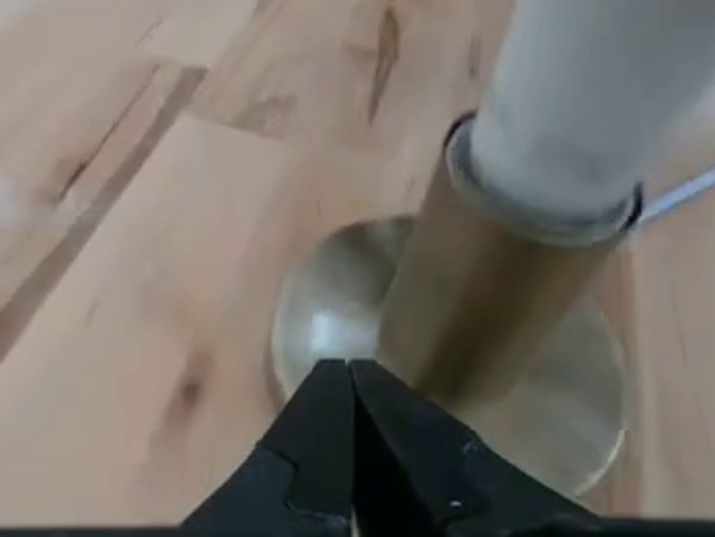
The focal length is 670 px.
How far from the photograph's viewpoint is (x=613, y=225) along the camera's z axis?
0.14 metres

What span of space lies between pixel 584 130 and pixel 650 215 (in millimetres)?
157

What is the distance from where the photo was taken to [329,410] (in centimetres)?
8.4

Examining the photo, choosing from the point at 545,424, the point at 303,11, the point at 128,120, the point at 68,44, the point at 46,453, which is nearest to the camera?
the point at 46,453

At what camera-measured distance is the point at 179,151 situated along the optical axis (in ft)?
0.78

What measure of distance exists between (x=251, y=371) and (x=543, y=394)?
0.08m

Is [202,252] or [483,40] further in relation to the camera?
[483,40]

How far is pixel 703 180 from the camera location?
288mm

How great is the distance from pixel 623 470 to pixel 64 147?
20.6 cm

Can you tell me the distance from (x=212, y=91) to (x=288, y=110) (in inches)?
1.25

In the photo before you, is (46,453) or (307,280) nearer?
(46,453)

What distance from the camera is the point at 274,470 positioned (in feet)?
0.22

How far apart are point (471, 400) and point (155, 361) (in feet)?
0.29

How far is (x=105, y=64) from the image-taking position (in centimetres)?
26.4

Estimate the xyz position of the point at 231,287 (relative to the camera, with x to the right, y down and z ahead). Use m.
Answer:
(-0.039, 0.006, 0.203)

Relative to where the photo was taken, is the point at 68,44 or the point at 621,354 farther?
the point at 68,44

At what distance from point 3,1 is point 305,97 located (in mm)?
144

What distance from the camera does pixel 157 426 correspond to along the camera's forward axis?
0.17m

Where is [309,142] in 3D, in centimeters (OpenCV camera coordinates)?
(-1.9, -4.8, 25.6)

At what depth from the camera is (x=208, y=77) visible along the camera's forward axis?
10.64 inches

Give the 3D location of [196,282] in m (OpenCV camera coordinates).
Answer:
(-0.050, 0.004, 0.201)

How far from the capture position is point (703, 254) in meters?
0.26

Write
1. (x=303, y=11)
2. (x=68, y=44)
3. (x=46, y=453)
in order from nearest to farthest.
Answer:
(x=46, y=453), (x=68, y=44), (x=303, y=11)
